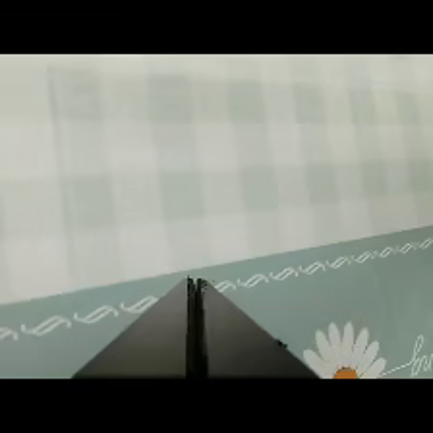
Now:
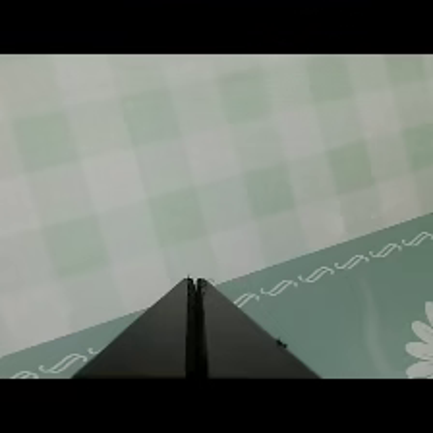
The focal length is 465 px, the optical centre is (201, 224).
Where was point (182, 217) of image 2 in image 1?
[93, 203]
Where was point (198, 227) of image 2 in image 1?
[108, 216]
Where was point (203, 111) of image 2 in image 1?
[127, 107]
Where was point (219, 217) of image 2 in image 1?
[131, 210]
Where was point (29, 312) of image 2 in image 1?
out of view
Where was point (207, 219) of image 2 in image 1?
[119, 210]
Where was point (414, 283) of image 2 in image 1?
[311, 307]
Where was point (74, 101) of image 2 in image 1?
out of view
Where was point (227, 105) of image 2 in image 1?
[150, 107]
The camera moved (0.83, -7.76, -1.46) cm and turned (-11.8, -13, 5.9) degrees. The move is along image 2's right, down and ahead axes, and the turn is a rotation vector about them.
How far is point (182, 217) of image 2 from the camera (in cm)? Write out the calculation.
Same point in image 1: (93, 203)
Lens distortion: small
Without the rotation = (93, 203) rotated by (11.8, 13, -5.9) degrees = (192, 112)
Disparity in y = 112 - 217 = -105 px
Pixels from centre = 112 - 224 = -112 px
Depth = (focal length * move down - pixels from centre * move ahead) / disparity = (465 * (-7.76) - (-112) * (-1.46)) / (-105) = (-3608.4 - 163.52) / (-105) = -3771.92 / (-105) = 35.9 cm
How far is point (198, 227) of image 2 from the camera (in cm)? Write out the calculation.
Same point in image 1: (108, 216)
Lens distortion: small
Without the rotation = (108, 216) rotated by (11.8, 13, -5.9) degrees = (209, 124)
Disparity in y = 124 - 227 = -103 px
Pixels from centre = 124 - 224 = -100 px
Depth = (focal length * move down - pixels from centre * move ahead) / disparity = (465 * (-7.76) - (-100) * (-1.46)) / (-103) = (-3608.4 - 146) / (-103) = -3754.4 / (-103) = 36.5 cm
